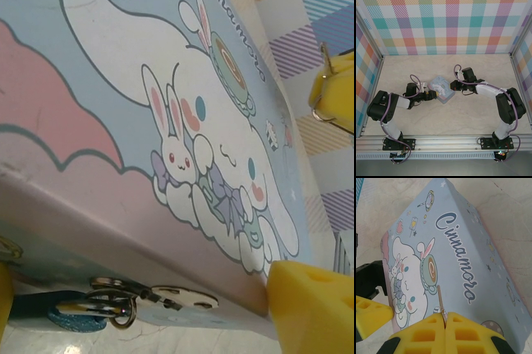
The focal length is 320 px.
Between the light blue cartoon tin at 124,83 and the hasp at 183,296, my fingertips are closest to the hasp.
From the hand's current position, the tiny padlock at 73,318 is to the left.
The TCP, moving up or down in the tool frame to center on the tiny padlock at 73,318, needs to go 0.7 cm down.
